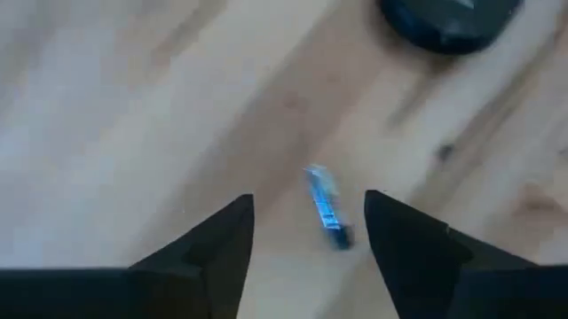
Camera distance of point [392, 27]? Measure in centimetres. A rough figure will do. Leave out the unit.
15
Which of these is closer to the viewer: point [510, 250] or point [457, 241]?
point [457, 241]
Let me know the depth of point [90, 266]. Measure in centimetres. A rough figure will do. Leave out the unit.
15
Estimate, in the real 3D scene, the distance from point [90, 266] to point [510, 250]. Measure in centimetres. A rough figure will do. Leave out the unit.
22
Is point [128, 154] more distant from the camera than 11 centimeters? Answer yes or no.
yes
